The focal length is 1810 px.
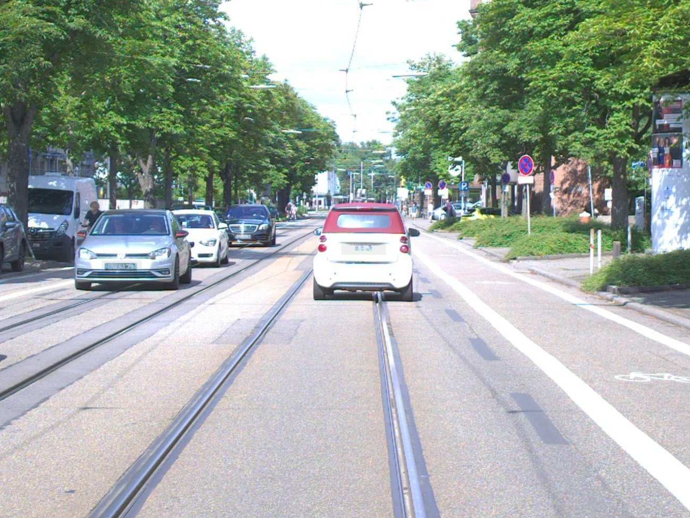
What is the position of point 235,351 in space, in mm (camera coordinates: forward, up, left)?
(18475, -930, 1114)

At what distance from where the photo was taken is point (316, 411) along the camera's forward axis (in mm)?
13301

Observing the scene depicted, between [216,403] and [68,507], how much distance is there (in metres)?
4.64

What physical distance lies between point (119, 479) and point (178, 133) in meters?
69.7

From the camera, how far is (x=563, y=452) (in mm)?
11251

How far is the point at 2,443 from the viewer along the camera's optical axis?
1134cm

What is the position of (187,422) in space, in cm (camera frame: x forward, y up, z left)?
(1264, -113, 110)

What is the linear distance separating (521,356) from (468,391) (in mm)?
3642

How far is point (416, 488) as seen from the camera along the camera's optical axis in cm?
986

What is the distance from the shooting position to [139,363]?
17.0 meters

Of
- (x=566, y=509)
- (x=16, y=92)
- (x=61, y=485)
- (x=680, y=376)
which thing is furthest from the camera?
(x=16, y=92)

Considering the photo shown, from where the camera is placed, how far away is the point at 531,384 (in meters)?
15.3

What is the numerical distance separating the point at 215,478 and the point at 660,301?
66.2 feet

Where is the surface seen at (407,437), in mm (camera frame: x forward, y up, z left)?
(12007, -1175, -413)

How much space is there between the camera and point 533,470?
34.4ft

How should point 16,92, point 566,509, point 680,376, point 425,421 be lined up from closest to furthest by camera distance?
1. point 566,509
2. point 425,421
3. point 680,376
4. point 16,92

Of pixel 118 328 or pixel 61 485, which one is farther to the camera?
pixel 118 328

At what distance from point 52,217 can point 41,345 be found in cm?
3223

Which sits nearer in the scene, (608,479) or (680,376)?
(608,479)

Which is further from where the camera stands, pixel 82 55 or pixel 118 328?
pixel 82 55

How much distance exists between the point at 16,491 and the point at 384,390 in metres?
5.68

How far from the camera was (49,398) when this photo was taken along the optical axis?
14.0 metres

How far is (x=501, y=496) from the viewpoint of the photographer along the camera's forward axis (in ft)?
31.2
